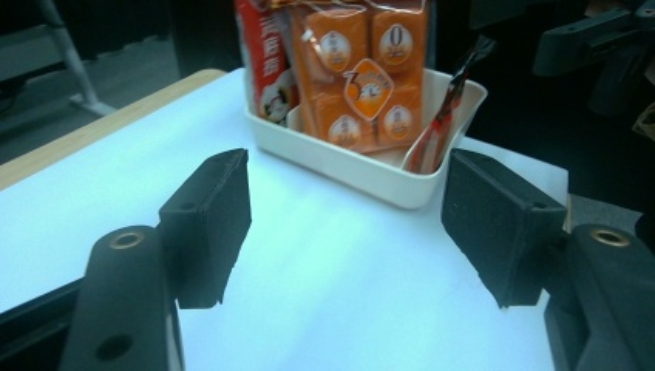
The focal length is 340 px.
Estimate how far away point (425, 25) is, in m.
0.341
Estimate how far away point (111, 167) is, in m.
0.367
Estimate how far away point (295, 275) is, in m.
0.283
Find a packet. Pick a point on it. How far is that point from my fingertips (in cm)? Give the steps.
Where the fingertips would meet: pixel (342, 171), depth ≈ 10.8 cm
Packet: pixel (352, 40), depth ≈ 32.3 cm
Forward = object depth - fingertip depth = 32.3 - 10.8 = 21.5 cm
Right of the fingertips ≈ 2.0 cm
Down from the fingertips ≈ -13.5 cm
Straight-line distance = √(forward² + right² + down²) = √(21.5² + 2.0² + (-13.5)²) = 25.5 cm
